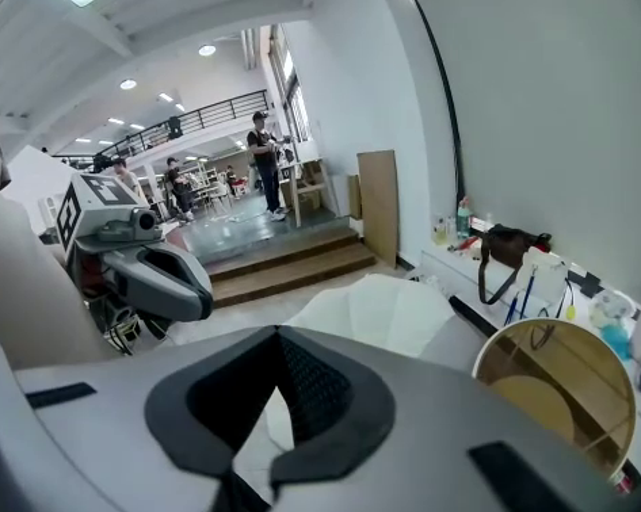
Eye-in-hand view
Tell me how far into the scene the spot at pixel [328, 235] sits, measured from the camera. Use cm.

Roughly 233.7 centimeters

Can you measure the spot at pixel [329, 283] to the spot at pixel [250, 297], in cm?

Roughly 74.0 centimeters

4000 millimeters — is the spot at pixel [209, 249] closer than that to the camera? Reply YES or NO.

YES

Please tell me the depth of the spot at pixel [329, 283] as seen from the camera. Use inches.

Roughly 74.7 inches

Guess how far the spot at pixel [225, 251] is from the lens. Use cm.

Roughly 221.7 centimeters

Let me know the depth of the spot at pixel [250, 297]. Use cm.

Roughly 179.7 centimeters

